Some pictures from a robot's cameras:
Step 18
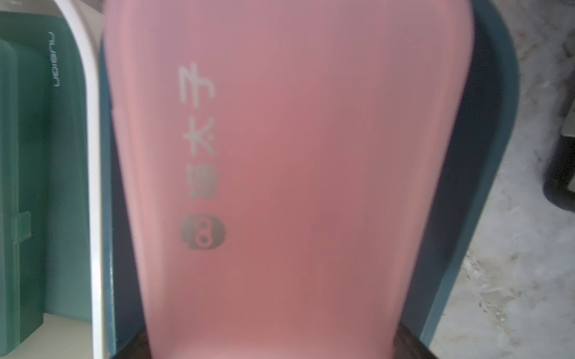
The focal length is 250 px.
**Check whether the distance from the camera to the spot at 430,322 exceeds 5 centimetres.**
yes

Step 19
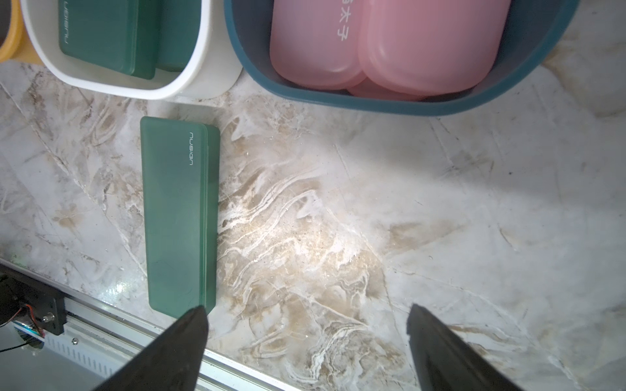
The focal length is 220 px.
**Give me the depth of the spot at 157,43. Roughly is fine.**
Depth: 18 centimetres.

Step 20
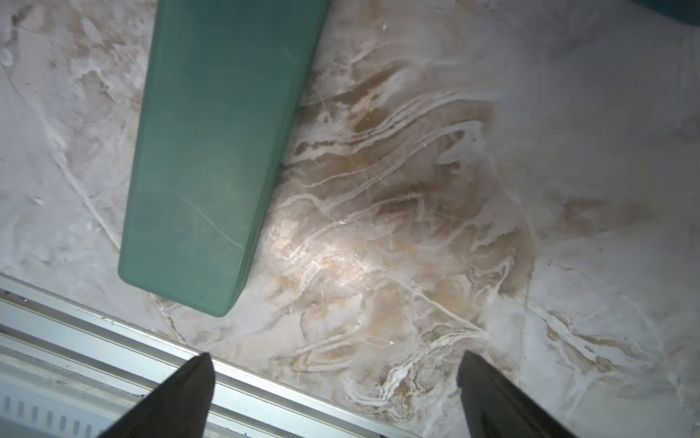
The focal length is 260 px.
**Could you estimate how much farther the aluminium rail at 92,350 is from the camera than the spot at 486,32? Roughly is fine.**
Depth difference is 5 centimetres.

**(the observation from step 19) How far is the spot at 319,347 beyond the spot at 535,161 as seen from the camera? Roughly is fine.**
I'd say 8 centimetres.

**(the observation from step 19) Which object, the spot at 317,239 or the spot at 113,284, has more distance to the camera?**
The spot at 113,284 is deeper.

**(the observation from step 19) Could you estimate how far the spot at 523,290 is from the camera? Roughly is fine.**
Looks like 17 centimetres.

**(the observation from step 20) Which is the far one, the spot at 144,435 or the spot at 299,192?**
It's the spot at 299,192.

